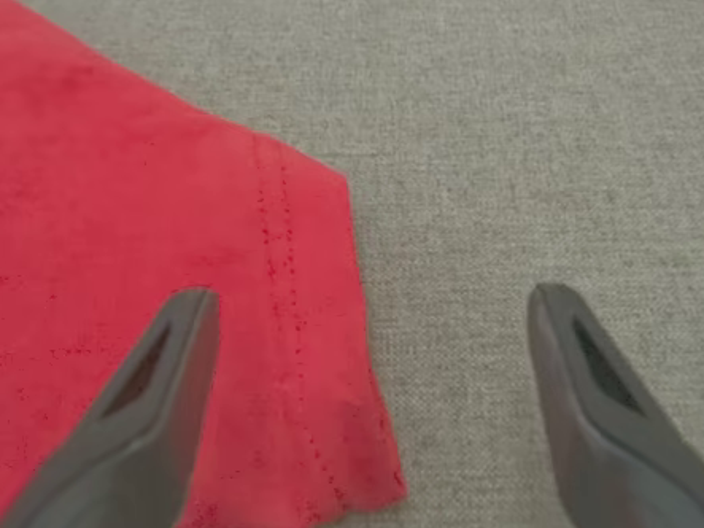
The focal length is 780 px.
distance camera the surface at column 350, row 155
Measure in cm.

19.0 cm

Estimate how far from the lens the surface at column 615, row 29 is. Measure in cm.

22.0 cm

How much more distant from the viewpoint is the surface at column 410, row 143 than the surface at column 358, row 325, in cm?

5.1 cm

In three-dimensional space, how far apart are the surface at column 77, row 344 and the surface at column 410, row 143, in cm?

9.1 cm

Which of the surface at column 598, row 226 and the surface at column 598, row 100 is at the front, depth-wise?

the surface at column 598, row 226

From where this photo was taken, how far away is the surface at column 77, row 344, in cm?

14.7 cm

